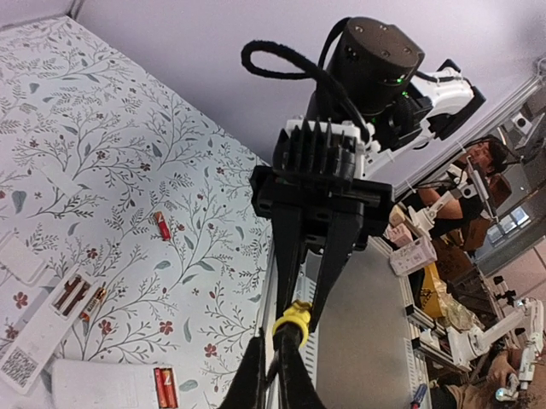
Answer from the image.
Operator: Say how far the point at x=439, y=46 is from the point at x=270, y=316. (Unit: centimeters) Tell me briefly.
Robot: distance from the point at x=439, y=46 to the point at x=270, y=316 is roughly 66.9 centimeters
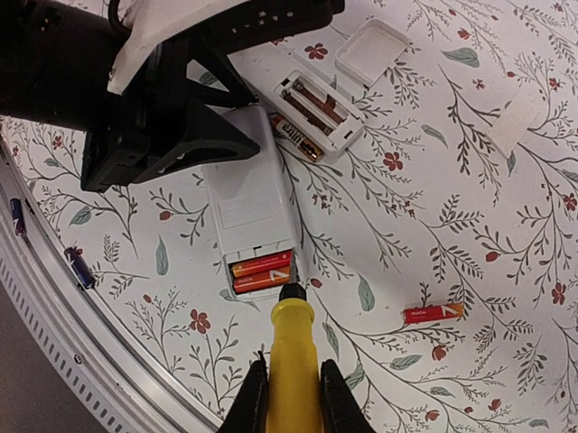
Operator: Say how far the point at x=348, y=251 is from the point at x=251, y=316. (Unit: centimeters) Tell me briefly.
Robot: distance from the point at x=348, y=251 to the point at x=251, y=316 is roughly 8.3 centimeters
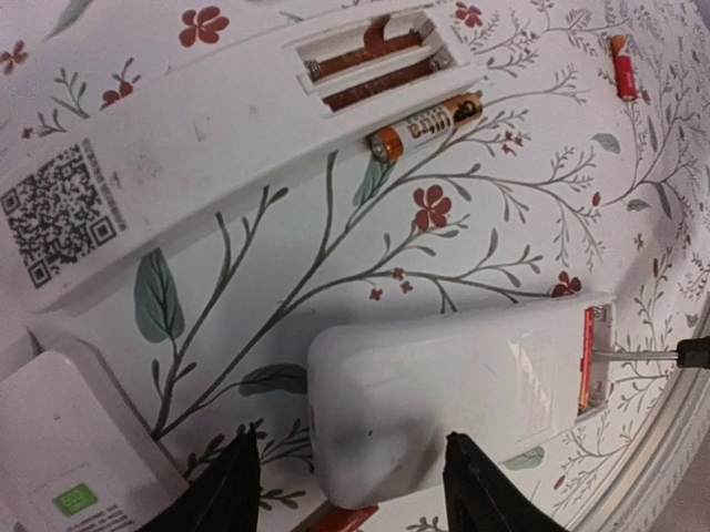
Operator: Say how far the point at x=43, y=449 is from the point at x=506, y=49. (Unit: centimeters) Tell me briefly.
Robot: distance from the point at x=43, y=449 to the point at x=506, y=49 is roughly 21.2 centimeters
